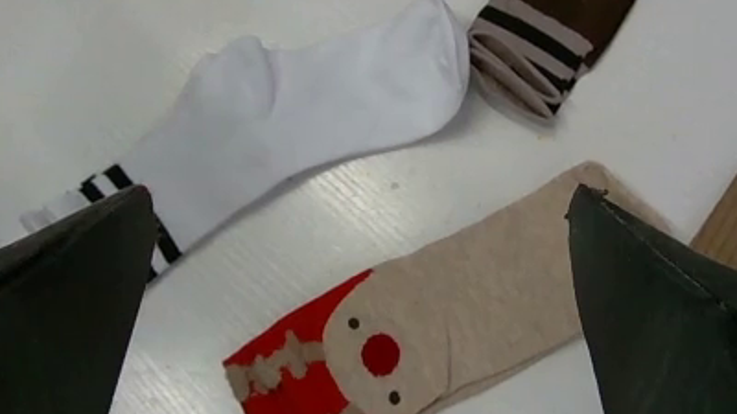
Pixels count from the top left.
Prompt: Which way should a wrist camera swing, left or right, to re-center its view from the beige red-toed sock at pixel [479, 297] to the white black-striped sock at pixel [297, 113]?
Response: Left.

Prompt: If this image were spun half a turn, would the gripper appear right of the beige red-toed sock at pixel [479, 297]?
Response: Yes.

Prompt: Sliding a ruler held flat across the picture from its bottom edge upward, which of the white black-striped sock at pixel [297, 113] or the beige red-toed sock at pixel [479, 297] does the ruler reach first?
Response: The beige red-toed sock.

